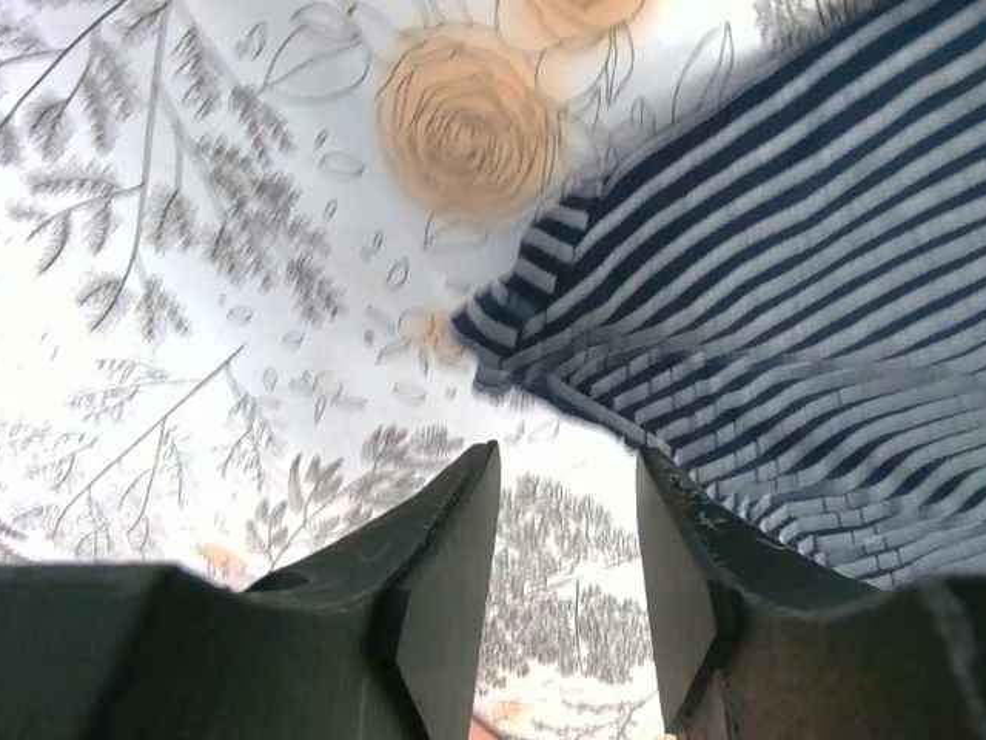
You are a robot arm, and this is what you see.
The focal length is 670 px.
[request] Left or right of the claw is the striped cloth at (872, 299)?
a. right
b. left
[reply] a
